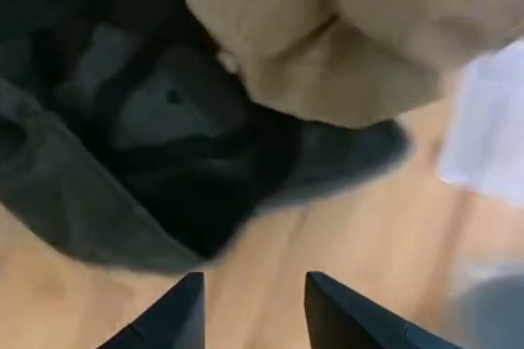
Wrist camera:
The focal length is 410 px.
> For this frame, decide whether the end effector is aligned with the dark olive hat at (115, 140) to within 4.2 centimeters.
No
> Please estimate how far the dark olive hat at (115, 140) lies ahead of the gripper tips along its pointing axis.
About 16.6 centimeters
